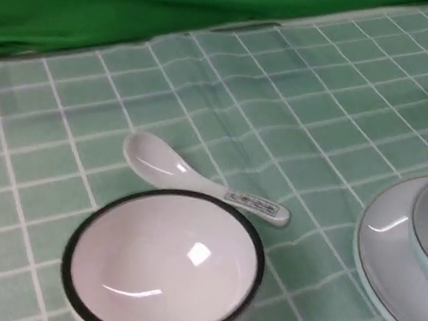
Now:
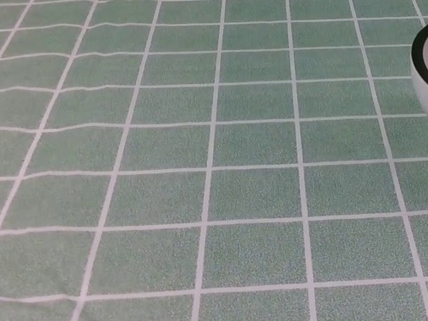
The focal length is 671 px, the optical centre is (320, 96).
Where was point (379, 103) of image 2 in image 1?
[44, 298]
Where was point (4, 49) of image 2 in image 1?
out of view
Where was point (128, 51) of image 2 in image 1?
out of view
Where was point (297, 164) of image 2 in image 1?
out of view
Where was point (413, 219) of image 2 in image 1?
out of view
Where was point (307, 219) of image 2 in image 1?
out of view
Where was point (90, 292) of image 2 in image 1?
out of view
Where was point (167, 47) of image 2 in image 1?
out of view
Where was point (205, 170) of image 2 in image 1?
out of view
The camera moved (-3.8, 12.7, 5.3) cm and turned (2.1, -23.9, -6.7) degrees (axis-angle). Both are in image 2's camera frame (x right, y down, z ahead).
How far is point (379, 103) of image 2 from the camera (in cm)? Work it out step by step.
Same point in image 1: (44, 298)
Lens distortion: small
Corrected for the turn = (44, 298) rotated by (-2.1, 23.9, 6.7) degrees = (315, 292)
Parallax in y = 292 - 103 = 189 px
Pixels from centre = 292 - 96 = 196 px
Depth = (focal length * move down - pixels from centre * move ahead) / parallax = (671 * 12.7 - 196 * 5.3) / 189 = (8521.7 - 1038.8) / 189 = 7482.9 / 189 = 39.6 cm
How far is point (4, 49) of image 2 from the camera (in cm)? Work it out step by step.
Same point in image 1: out of view, so can't triangulate
Depth ≈ 44.5 cm
